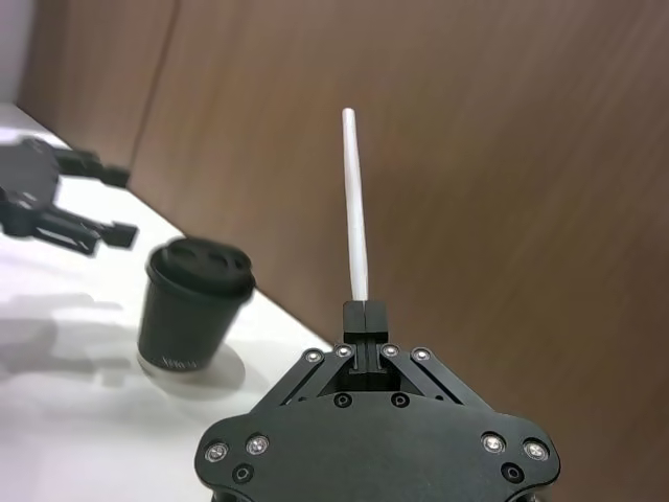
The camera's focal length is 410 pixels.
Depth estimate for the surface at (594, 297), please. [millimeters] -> 367 mm
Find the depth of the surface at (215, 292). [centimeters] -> 31.3 cm
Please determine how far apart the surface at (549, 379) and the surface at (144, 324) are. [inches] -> 14.5 in
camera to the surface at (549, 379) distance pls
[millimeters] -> 388 mm
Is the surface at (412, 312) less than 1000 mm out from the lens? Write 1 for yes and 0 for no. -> 1
